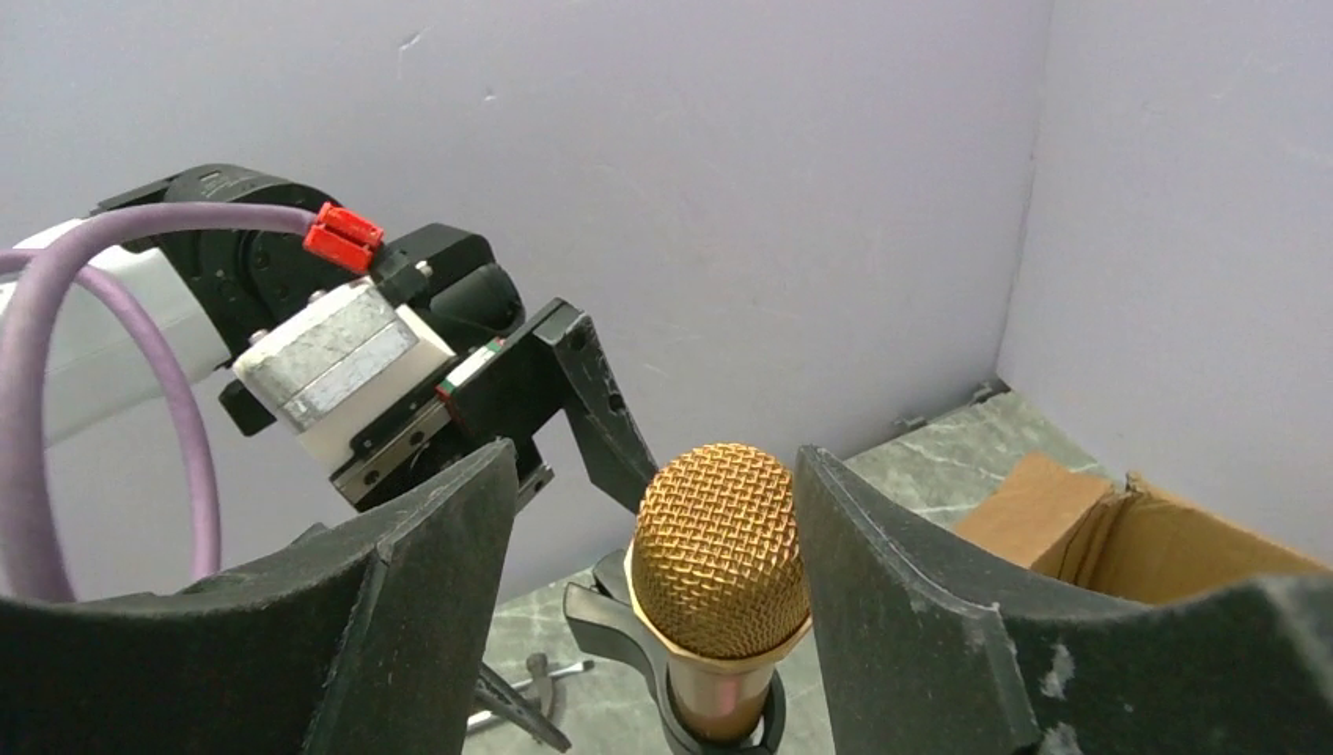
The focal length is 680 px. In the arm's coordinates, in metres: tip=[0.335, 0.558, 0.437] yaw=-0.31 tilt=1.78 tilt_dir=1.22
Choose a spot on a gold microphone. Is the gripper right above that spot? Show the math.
Gold microphone: at (719, 598)
Where the gripper would land: (667, 505)
Offset right in the picture ≈ 0.010 m
Offset up in the picture ≈ -0.019 m
Picture right, in the arm's axes = (cos(yaw), sin(yaw)) = (cos(-0.31), sin(-0.31)) = (0.952, -0.305)
Picture up, in the arm's axes = (-sin(yaw), cos(yaw)) = (0.305, 0.952)
Move = offset right × picture right + offset up × picture up = 0.010 × (0.952, -0.305) + (-0.019) × (0.305, 0.952) = (0.004, -0.021) m
New position = tip + move = (0.335, 0.558) + (0.004, -0.021) = (0.339, 0.537) m
Length of the move = √(0.004² + (-0.021)²) = 0.021 m
Lined up (within 0.02 m)? 0.021 ≥ 0.02, so no
